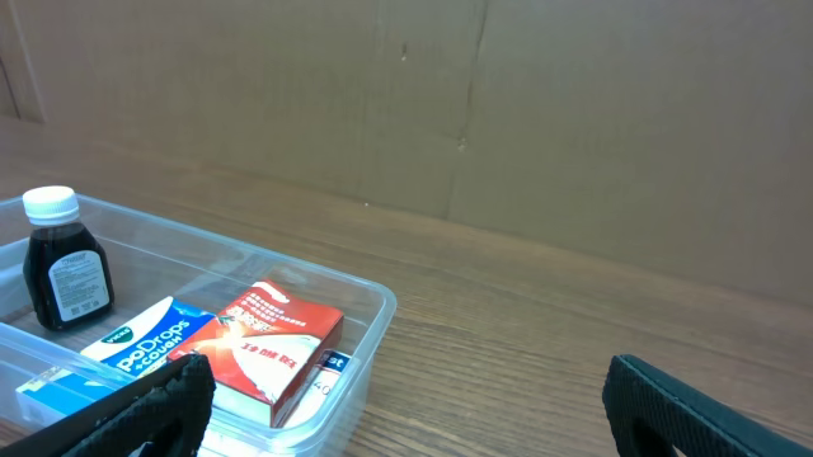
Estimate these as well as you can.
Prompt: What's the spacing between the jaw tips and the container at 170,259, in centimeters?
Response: 30.8cm

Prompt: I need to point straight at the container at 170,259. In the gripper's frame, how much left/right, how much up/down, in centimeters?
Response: 19.2cm left, 9.3cm down

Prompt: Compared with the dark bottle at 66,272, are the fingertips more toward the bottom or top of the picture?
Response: bottom

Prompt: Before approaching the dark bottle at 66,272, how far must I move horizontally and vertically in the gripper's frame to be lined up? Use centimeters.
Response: 26.2cm left, 9.2cm down

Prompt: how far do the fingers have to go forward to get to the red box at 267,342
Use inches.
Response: 5.1in

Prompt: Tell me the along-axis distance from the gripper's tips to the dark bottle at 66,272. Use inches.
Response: 7.8in

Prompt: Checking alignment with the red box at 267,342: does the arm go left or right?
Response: left

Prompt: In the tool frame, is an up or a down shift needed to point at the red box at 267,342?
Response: down

